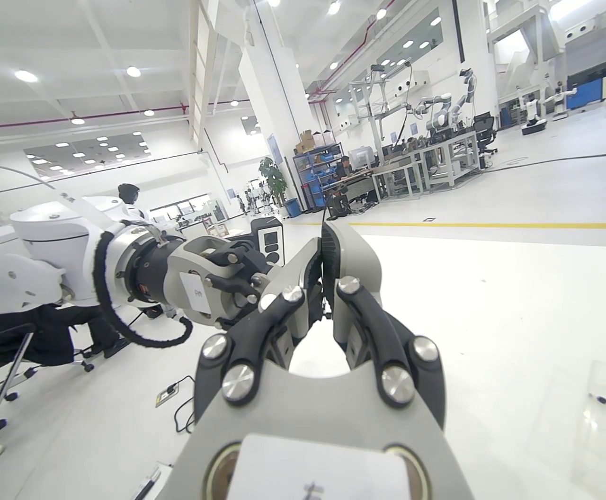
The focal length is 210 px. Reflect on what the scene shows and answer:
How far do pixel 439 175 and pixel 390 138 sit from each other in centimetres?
157.0

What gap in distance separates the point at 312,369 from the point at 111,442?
1628 mm

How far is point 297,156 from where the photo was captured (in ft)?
15.273

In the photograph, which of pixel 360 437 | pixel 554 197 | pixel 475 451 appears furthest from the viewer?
pixel 554 197

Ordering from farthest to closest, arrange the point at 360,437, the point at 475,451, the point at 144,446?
1. the point at 144,446
2. the point at 475,451
3. the point at 360,437

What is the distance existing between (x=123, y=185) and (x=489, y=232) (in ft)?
12.707

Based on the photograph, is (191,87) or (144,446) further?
(191,87)

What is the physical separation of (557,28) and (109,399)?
9654 mm

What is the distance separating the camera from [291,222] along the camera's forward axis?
5.116 meters

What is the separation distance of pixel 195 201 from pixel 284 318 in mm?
7725

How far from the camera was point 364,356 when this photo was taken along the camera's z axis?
0.074 m

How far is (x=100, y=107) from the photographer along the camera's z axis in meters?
5.577

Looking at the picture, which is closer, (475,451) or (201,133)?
(475,451)

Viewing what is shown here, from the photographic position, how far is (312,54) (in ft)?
19.872

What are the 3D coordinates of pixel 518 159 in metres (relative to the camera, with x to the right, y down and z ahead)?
(3.592, -1.353, 3.851)

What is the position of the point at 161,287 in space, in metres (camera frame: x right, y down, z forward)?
(-0.149, 0.050, 0.197)

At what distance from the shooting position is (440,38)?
221.17 inches

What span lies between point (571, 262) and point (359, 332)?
52.1cm

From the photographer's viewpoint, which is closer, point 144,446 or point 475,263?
point 475,263

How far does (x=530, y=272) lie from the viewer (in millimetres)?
385

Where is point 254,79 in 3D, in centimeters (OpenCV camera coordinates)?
(-138.9, -321.1, 437.1)

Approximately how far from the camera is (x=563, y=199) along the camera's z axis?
208.2 cm

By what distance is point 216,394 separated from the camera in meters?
0.060
